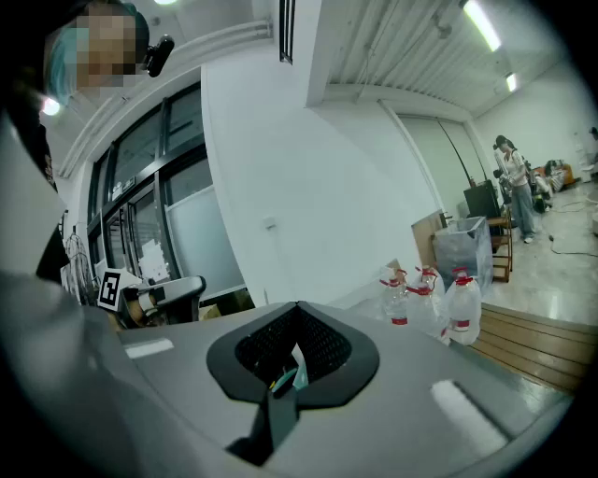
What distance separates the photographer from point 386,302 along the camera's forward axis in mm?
856

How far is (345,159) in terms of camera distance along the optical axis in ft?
4.088

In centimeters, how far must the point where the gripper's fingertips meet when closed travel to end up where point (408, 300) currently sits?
96.1

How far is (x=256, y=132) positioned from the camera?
1202mm

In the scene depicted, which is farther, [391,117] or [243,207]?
[391,117]

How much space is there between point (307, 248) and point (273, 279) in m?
0.385

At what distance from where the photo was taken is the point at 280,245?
1.154 metres

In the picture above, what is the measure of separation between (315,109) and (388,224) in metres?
1.466

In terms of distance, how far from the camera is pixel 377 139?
1.300 m

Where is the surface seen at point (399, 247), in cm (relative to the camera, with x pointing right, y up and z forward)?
(99.0, -12.5, 122.9)

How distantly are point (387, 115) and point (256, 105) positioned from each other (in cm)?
166.5

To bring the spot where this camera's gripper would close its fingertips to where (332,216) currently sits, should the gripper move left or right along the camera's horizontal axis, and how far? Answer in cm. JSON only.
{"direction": "right", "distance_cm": 29.0}

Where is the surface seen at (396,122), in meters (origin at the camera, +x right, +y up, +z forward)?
(1.283, 1.489, 1.349)

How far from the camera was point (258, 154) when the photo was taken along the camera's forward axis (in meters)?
1.188

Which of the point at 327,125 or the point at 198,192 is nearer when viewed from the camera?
the point at 327,125

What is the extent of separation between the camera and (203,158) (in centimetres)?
152.4

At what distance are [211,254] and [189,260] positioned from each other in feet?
1.089

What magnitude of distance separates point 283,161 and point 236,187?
1.581ft

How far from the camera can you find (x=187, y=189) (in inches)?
58.38

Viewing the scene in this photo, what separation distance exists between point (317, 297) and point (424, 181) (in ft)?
5.963

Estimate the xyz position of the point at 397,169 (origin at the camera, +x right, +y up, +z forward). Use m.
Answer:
(1.081, 0.727, 1.293)

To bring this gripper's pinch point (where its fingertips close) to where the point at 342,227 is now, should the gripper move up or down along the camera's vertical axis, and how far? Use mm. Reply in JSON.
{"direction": "up", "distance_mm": 122}

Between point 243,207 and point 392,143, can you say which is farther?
point 392,143

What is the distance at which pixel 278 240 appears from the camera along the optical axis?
1.156 meters

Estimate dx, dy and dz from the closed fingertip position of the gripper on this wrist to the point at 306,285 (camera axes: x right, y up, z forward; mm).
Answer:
(70, -366, 1038)
